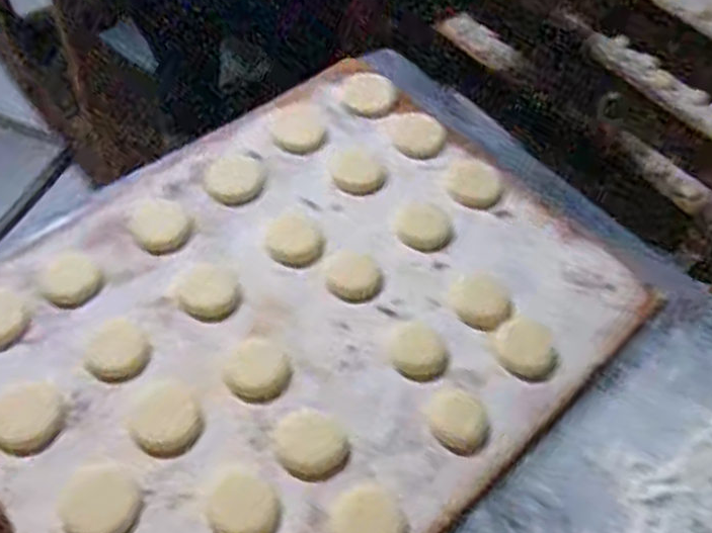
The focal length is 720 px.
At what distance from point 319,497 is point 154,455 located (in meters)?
0.125

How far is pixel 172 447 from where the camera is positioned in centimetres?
53.9

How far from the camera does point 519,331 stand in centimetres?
62.0

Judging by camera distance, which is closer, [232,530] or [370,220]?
[232,530]

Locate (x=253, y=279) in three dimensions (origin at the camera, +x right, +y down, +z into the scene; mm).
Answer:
(-90, 11, 635)

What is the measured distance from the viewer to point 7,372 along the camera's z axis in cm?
56.0

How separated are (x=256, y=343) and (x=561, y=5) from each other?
137.2 cm

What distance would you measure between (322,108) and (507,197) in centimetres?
21.4

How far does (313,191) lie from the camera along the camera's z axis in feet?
2.266

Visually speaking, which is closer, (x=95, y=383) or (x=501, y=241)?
(x=95, y=383)

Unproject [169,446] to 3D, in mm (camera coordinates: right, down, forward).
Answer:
(-139, 134, 540)

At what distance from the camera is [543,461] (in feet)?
1.831

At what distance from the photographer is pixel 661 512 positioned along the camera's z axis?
0.550m

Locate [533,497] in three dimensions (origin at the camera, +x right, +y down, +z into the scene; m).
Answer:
(0.132, 0.171, 0.543)

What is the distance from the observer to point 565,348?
613mm

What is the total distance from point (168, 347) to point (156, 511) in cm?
13.1

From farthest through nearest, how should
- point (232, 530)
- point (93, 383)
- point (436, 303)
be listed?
point (436, 303) > point (93, 383) > point (232, 530)

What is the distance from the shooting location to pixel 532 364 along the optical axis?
0.601 m

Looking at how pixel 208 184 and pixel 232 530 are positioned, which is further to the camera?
pixel 208 184

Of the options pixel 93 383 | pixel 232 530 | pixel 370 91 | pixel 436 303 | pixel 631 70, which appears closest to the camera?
pixel 232 530

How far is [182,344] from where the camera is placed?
23.18 inches

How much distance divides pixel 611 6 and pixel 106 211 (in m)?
1.393

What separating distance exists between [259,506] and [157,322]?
0.577 feet
